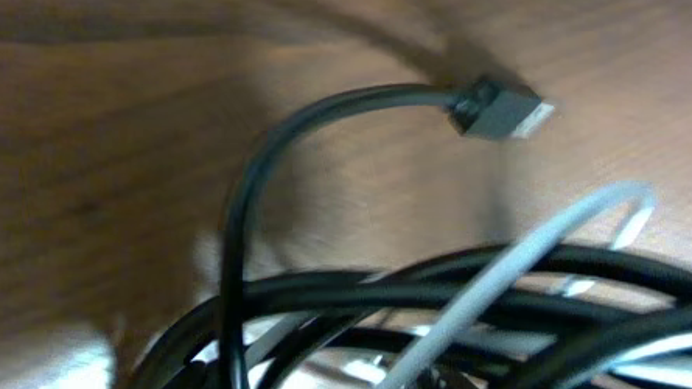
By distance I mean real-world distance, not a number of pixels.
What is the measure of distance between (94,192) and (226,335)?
0.038 metres

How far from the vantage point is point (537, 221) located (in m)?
0.158

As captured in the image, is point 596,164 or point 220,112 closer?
point 220,112

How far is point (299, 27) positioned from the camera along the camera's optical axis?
11.1 cm

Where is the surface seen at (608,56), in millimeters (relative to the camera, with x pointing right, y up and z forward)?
(80, 42, 160)

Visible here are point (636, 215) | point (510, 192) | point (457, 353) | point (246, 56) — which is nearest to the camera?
point (457, 353)

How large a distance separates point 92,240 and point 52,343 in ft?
0.074

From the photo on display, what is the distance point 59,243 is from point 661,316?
10.3cm

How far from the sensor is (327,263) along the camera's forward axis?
0.125 m

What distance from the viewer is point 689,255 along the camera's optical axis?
0.666 feet

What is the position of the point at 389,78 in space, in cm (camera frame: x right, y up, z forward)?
(1.0, 2.8, 12.4)

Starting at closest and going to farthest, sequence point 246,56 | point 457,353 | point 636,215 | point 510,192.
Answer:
point 457,353, point 246,56, point 510,192, point 636,215

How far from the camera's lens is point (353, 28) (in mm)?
117

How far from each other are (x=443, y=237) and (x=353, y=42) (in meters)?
0.058

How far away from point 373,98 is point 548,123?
2.42 inches

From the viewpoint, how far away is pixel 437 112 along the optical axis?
0.133 meters

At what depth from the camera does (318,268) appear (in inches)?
4.87

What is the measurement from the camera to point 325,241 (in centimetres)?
12.4

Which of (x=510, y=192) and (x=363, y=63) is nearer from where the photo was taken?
(x=363, y=63)

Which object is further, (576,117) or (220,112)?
(576,117)

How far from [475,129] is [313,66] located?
0.166 feet

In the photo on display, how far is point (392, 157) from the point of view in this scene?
129mm

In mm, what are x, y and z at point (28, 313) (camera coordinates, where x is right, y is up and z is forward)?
(-62, -23, 94)
